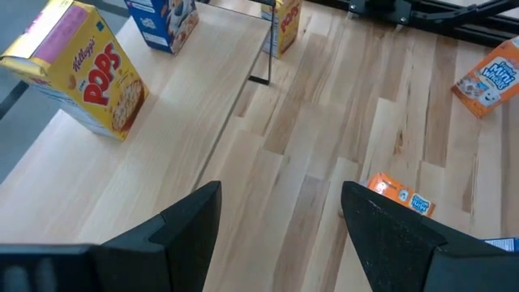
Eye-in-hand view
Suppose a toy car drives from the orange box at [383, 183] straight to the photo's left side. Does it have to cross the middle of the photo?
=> yes
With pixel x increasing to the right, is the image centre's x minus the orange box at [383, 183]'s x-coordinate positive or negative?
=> negative
